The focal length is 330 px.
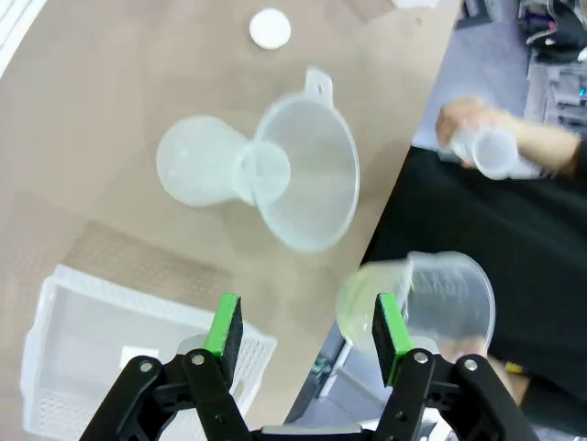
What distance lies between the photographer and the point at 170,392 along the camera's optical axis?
88mm

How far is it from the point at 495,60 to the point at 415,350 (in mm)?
3430

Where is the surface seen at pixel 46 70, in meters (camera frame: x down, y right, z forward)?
(-0.164, -0.264, 0.250)

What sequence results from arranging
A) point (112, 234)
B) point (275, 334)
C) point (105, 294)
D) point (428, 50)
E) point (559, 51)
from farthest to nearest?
point (559, 51) > point (428, 50) > point (275, 334) > point (112, 234) > point (105, 294)

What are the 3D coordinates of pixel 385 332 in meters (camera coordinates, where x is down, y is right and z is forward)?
(0.041, 0.034, 0.119)

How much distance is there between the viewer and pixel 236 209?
1.365 feet

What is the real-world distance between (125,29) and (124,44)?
1.8 centimetres

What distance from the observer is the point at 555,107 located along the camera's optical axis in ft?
11.24

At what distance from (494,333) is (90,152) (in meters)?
0.57

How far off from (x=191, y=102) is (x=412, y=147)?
0.46 metres

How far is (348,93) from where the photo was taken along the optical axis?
0.47 meters

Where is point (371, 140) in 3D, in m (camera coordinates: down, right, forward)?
(-0.139, 0.123, 0.519)

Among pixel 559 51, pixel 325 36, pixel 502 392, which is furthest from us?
pixel 559 51

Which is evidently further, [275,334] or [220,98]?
[275,334]

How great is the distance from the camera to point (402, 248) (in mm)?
561

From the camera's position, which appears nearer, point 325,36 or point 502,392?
point 502,392

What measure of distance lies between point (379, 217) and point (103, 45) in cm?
49.5

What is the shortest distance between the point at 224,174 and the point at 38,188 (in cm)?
22.1

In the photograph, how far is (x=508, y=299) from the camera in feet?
1.28

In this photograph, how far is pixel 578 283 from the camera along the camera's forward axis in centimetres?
31.7

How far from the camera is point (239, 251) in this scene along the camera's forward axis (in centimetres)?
43.3

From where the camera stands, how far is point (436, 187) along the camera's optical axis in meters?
0.54

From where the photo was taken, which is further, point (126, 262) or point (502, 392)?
point (126, 262)
